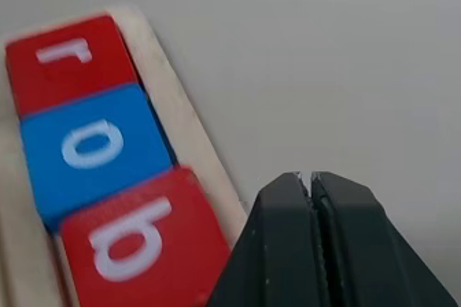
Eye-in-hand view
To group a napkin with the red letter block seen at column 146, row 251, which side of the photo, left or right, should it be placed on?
left
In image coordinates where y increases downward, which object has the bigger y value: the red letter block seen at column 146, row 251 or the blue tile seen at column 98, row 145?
the red letter block
